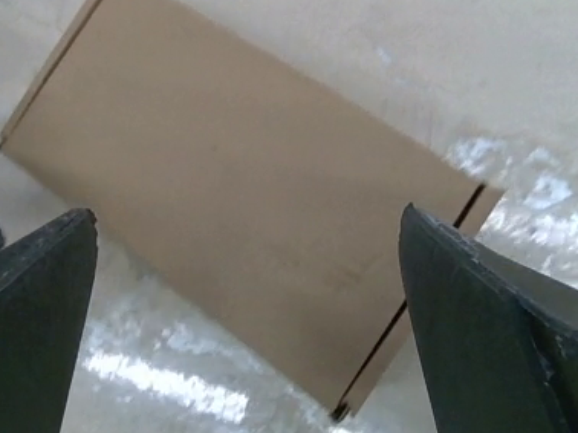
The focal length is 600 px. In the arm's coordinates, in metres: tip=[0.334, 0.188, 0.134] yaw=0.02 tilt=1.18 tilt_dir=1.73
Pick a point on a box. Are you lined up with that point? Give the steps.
Box: at (257, 185)
Spot straight below the gripper: (306, 248)
Error right in the picture: about -0.018 m
Error up in the picture: about 0.023 m
Picture right, in the arm's axes = (cos(yaw), sin(yaw)) = (cos(0.02), sin(0.02)) = (1.000, 0.020)
Picture up, in the arm's axes = (-sin(yaw), cos(yaw)) = (-0.020, 1.000)
Move = error right * picture right + error up * picture up = -0.018 * (1.000, 0.020) + 0.023 * (-0.020, 1.000) = (-0.018, 0.023) m
Goal = tip + move = (0.334, 0.188) + (-0.018, 0.023) = (0.316, 0.211) m
Length of the move = sqrt((-0.018)^2 + 0.023^2) = 0.029 m
Lined up (within 0.02 m)? 0.029 >= 0.02, so no
